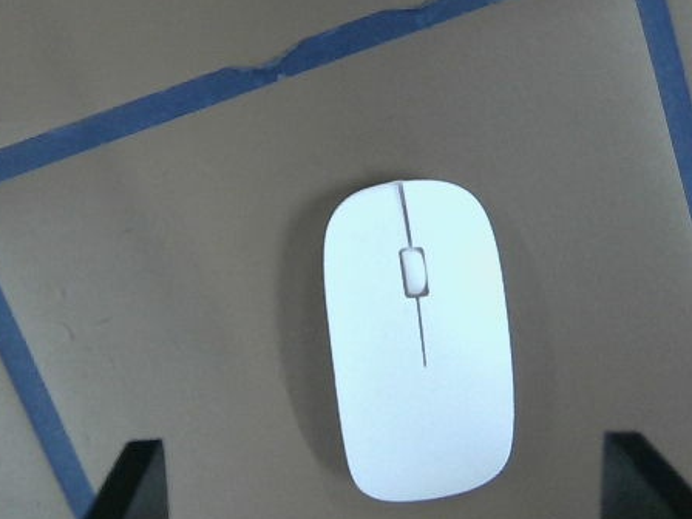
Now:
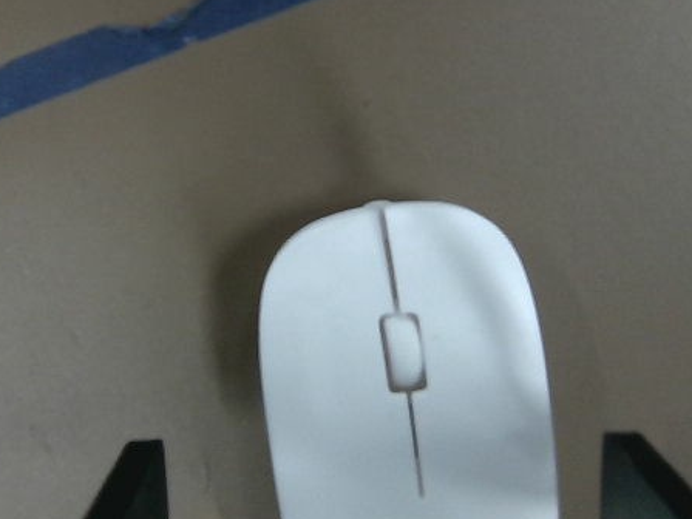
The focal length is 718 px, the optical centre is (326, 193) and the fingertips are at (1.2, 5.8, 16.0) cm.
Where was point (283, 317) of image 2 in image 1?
[338, 249]
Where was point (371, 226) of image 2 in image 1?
[394, 194]
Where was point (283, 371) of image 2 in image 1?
[338, 283]
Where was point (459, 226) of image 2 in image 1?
[450, 194]
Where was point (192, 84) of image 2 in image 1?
[281, 104]
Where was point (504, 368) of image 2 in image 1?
[477, 285]
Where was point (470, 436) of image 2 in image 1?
[456, 327]
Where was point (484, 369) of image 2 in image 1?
[465, 285]
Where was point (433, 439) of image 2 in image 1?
[432, 327]
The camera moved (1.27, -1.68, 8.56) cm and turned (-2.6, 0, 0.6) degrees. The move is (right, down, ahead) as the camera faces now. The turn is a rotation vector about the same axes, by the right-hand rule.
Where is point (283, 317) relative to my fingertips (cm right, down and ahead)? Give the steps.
In image 1: (338, 249)
Lens distortion: small
Corrected for the turn = (338, 249) rotated by (2.6, 0, -0.6) degrees = (338, 216)
Parallax in y = 216 − 317 = -101 px
Pixels from centre = 216 − 193 = 23 px
Depth = (focal length × move down − pixels from centre × move ahead) / parallax = (718 × (-1.68) − 23 × 8.56) / (-101) = (-1206.24 − 196.88) / (-101) = -1403.12 / (-101) = 13.9 cm
Right of the camera = (x − centre x) × depth / focal length = (283 − 326) × 13.9 / 718 = -0.8 cm
Down from the camera = (y − centre y) × depth / focal length = (317 − 193) × 13.9 / 718 = 2.4 cm
Offset = (right, down, depth) − fingertips = (-0.8, 2.4, 13.9) − (1.2, 5.8, 16.0) = (-2.0, -3.4, -2.1) cm
Would the fingertips close on that exact spot? no
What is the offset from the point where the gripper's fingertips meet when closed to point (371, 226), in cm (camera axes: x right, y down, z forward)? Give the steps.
In image 1: (394, 194)
Lens distortion: small
Corrected for the turn = (394, 194) rotated by (2.6, 0, -0.6) degrees = (394, 161)
Parallax in y = 161 − 226 = -65 px
Pixels from centre = 161 − 193 = -32 px
Depth = (focal length × move down − pixels from centre × move ahead) / parallax = (718 × (-1.68) − (-32) × 8.56) / (-65) = (-1206.24 − (-273.92)) / (-65) = -932.32 / (-65) = 14.3 cm
Right of the camera = (x − centre x) × depth / focal length = (371 − 326) × 14.3 / 718 = 0.9 cm
Down from the camera = (y − centre y) × depth / focal length = (226 − 193) × 14.3 / 718 = 0.7 cm
Offset = (right, down, depth) − fingertips = (0.9, 0.7, 14.3) − (1.2, 5.8, 16.0) = (-0.3, -5.1, -1.7) cm
Would the fingertips close on that exact spot? no
